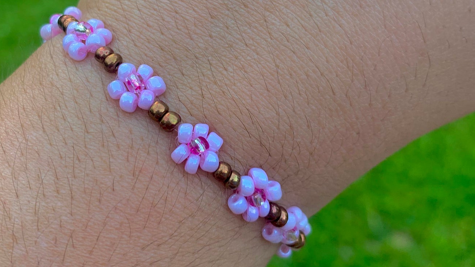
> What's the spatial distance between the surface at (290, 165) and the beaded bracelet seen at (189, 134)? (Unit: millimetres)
19 millimetres
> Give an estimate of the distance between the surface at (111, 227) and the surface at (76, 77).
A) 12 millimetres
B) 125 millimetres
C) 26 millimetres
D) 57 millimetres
C
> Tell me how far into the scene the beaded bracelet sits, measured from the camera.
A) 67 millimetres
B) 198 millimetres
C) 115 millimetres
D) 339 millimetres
C
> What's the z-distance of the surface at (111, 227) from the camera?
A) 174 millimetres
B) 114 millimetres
B
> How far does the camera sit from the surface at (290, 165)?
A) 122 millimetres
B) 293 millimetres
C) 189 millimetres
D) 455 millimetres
A
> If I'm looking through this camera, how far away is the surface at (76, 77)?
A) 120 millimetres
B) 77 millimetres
A
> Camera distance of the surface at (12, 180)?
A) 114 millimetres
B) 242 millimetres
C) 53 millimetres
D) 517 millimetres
A
